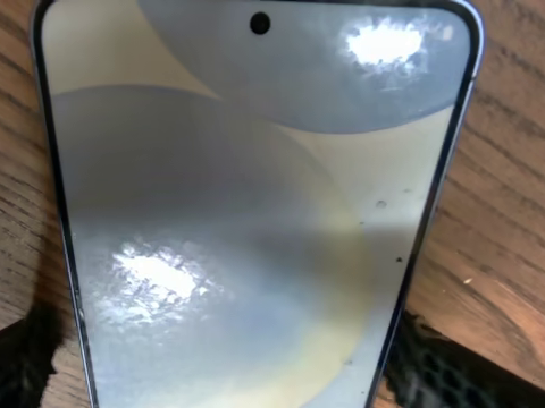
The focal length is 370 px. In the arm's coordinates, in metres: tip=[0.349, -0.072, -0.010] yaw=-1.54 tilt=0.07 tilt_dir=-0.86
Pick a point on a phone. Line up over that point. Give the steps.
Phone: at (252, 118)
Where the gripper would land: (220, 335)
Offset right in the image ≈ 0.006 m
Offset up in the image ≈ 0.056 m
Image right, in the arm's axes = (cos(yaw), sin(yaw)) = (cos(-1.54), sin(-1.54)) = (0.031, -1.000)
Image up, in the arm's axes = (-sin(yaw), cos(yaw)) = (1.000, 0.031)
Move = offset right · image right + offset up · image up = 0.006 · (0.031, -1.000) + 0.056 · (1.000, 0.031) = (0.056, -0.004) m
Goal = tip + move = (0.349, -0.072) + (0.056, -0.004) = (0.405, -0.076) m
Length of the move = √(0.056² + (-0.004)²) = 0.056 m
Lined up before the move (within 0.02 m)? 0.056 ≥ 0.02, so no
